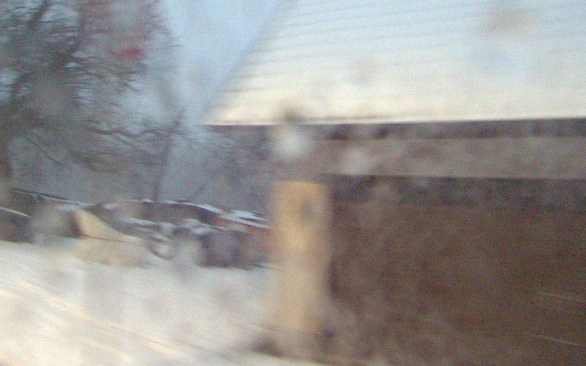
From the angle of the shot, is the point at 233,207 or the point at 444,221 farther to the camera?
the point at 233,207

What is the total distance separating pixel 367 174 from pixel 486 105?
158cm

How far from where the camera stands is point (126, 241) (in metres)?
9.96

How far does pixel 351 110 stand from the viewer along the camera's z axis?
5.34 meters

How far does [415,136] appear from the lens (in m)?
5.67

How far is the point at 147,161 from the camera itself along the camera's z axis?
11.4 m

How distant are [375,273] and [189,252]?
25.3 ft

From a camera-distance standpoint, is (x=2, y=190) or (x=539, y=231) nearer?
(x=539, y=231)

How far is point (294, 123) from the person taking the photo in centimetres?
555

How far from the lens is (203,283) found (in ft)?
31.3

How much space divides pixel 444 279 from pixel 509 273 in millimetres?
653

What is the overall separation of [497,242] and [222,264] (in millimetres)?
9771

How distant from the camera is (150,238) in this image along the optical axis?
486 inches

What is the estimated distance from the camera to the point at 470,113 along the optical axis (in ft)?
16.0

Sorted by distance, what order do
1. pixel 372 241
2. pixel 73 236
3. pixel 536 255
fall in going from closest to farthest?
pixel 536 255 → pixel 372 241 → pixel 73 236

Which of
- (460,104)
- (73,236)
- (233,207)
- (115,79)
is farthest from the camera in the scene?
(233,207)

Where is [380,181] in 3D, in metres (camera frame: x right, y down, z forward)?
(1.01, -0.01, 5.97)

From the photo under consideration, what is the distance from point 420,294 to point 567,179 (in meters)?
1.86

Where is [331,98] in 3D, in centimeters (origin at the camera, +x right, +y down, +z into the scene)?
(41, -89, 558)

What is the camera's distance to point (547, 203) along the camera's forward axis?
5.47 m

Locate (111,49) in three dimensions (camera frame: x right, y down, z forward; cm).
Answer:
(-127, -90, 343)

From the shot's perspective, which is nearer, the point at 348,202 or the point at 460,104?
the point at 460,104

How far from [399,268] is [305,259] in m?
1.09
